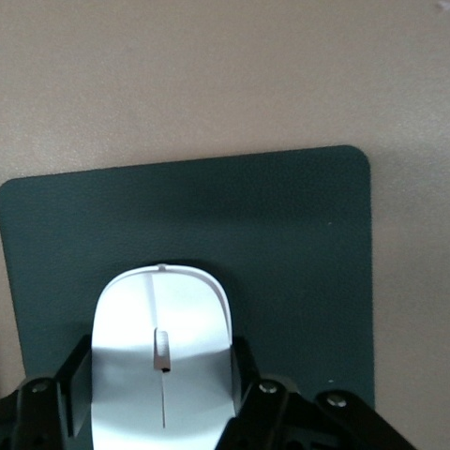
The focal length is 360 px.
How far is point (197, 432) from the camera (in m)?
0.138
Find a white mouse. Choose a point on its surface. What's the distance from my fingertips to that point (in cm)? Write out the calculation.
Where the fingertips would meet: at (163, 366), depth ≈ 16.4 cm
White mouse: at (162, 310), depth ≈ 13.5 cm
Ahead = object depth - fingertip depth = 13.5 - 16.4 = -2.9 cm
Right of the fingertips ≈ 0.1 cm
Down from the fingertips ≈ -3.2 cm
Straight-line distance = √(ahead² + right² + down²) = √((-2.9)² + 0.1² + (-3.2)²) = 4.3 cm
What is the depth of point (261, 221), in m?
0.156
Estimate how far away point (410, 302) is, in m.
0.161
